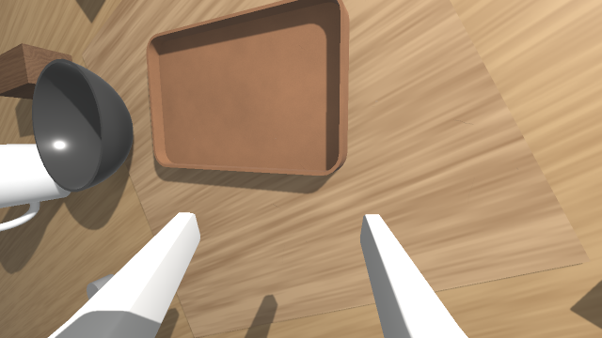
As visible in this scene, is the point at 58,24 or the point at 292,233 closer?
the point at 292,233

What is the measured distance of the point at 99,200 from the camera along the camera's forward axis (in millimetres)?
332

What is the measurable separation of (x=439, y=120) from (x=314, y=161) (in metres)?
0.089

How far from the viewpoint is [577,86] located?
13.3cm

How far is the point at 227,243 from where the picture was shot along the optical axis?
24.4 cm

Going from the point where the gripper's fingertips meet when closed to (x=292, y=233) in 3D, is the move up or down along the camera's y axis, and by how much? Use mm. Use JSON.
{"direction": "down", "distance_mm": 30}

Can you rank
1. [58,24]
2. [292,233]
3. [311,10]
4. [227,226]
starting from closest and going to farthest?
[311,10] → [292,233] → [227,226] → [58,24]

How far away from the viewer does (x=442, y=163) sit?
0.527 ft

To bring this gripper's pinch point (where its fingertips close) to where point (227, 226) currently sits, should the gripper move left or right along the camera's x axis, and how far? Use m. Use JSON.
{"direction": "left", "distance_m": 0.063}

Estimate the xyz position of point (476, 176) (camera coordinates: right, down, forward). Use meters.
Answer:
(0.109, 0.005, 0.154)

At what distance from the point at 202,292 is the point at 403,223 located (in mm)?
222

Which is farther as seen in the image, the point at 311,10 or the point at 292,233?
the point at 292,233

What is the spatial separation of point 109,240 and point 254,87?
300 millimetres

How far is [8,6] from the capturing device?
1.224 feet

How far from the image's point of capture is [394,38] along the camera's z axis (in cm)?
16.4

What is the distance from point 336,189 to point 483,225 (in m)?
0.097

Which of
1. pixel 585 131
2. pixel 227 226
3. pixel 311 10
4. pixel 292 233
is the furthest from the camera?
pixel 227 226

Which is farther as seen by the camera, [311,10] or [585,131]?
[311,10]

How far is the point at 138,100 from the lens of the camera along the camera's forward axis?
0.274 metres

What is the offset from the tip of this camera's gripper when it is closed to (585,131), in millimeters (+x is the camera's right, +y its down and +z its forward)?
(163, -45, 25)

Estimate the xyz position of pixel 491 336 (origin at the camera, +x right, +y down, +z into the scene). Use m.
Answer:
(0.125, 0.110, 0.162)

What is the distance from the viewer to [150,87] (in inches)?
9.60

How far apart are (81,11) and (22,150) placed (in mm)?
191

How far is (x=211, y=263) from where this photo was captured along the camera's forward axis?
0.255 m

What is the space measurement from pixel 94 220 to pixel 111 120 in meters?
0.192

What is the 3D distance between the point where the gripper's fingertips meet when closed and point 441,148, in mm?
119

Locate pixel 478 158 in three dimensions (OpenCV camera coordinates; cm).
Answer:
(10.9, -0.6, 15.3)
